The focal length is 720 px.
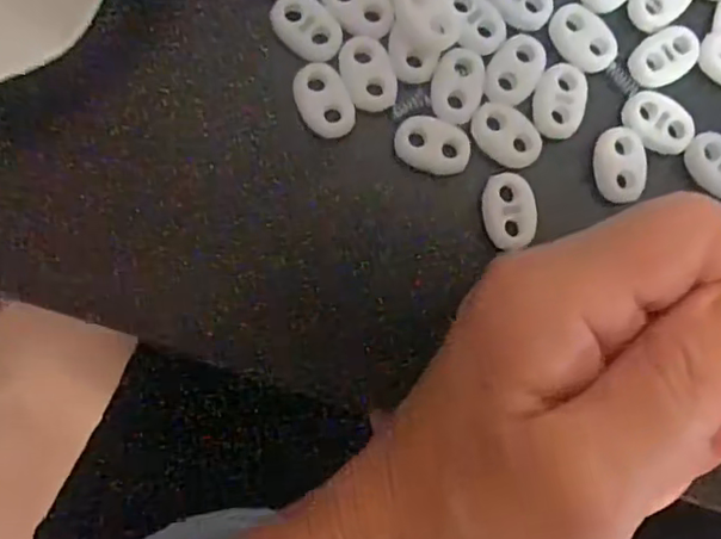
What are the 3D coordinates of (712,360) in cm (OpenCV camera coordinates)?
(6.8, 1.8, 14.1)

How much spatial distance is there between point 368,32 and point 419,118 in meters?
0.030

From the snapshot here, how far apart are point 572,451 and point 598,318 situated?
27 mm

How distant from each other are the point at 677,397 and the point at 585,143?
10.7 centimetres

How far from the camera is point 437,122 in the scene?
213 mm

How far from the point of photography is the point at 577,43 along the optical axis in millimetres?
218

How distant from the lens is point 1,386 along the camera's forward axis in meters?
0.887

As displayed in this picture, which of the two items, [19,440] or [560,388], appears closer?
[560,388]

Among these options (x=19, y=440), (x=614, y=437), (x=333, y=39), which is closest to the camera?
(x=614, y=437)

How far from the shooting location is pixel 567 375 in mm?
144

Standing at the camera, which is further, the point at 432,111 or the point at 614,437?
the point at 432,111

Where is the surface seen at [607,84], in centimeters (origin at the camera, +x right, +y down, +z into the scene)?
(7.6, -5.7, 22.3)

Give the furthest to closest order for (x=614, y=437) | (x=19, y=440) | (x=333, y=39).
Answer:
(x=19, y=440), (x=333, y=39), (x=614, y=437)

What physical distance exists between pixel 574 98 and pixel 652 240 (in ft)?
0.265

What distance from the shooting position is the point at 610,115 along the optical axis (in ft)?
0.731

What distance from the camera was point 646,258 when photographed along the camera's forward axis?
148 mm

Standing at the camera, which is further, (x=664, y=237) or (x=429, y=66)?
(x=429, y=66)

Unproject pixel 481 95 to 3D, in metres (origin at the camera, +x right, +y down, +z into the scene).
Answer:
(0.036, -0.052, 0.215)

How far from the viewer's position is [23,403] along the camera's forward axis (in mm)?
911

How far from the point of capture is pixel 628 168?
215 mm

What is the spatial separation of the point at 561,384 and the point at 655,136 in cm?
10.9

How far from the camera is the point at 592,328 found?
145mm
